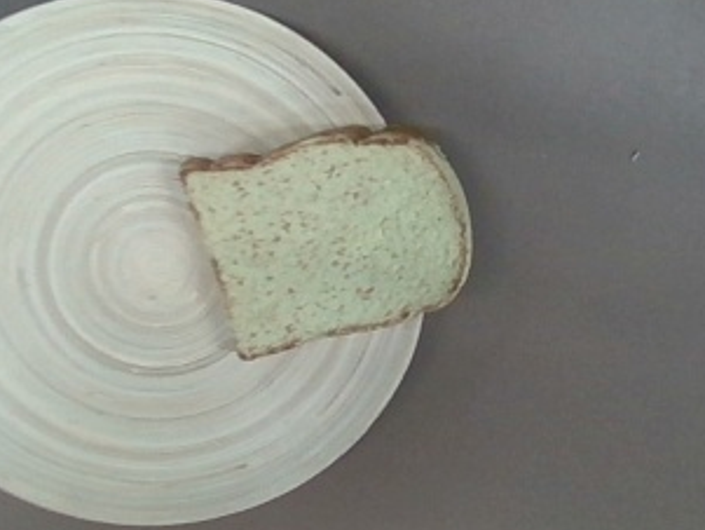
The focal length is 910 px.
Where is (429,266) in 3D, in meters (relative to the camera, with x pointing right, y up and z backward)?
(0.041, -0.001, -0.486)

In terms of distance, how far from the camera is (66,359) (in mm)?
526

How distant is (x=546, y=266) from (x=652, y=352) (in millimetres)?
98

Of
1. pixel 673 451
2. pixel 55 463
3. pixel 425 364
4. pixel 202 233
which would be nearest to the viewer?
pixel 202 233

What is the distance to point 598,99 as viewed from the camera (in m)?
0.54

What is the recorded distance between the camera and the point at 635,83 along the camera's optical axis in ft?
1.77

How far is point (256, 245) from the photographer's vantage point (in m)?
0.50

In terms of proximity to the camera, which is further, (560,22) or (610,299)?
(610,299)

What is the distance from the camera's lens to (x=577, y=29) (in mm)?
526

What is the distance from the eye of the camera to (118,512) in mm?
552

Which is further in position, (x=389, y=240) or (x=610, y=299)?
(x=610, y=299)

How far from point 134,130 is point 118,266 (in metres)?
0.08

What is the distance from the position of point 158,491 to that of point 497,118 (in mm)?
304

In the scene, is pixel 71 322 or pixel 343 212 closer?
pixel 343 212

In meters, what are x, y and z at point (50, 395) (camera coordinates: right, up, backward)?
(-0.177, -0.076, -0.529)

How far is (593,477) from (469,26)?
0.31 m

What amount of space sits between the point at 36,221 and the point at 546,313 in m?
0.31

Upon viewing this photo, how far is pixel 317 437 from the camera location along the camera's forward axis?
0.55 metres

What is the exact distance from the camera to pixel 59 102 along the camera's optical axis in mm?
475

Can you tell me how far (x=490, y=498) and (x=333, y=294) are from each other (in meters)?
0.21

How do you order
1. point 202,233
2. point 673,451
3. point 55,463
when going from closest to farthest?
1. point 202,233
2. point 55,463
3. point 673,451

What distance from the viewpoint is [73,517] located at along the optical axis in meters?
0.57

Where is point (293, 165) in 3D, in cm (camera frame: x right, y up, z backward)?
(-3.1, 5.2, -47.9)
